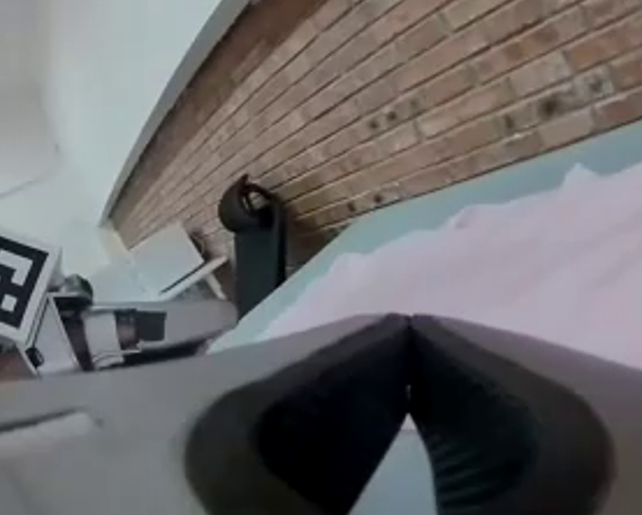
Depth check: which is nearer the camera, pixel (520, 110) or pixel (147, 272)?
pixel (520, 110)
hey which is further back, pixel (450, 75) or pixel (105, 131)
That's pixel (105, 131).
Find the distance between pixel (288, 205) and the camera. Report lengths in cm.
Close to 121.9 cm.
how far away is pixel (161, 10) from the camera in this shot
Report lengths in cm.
The depth is 89.8 cm.
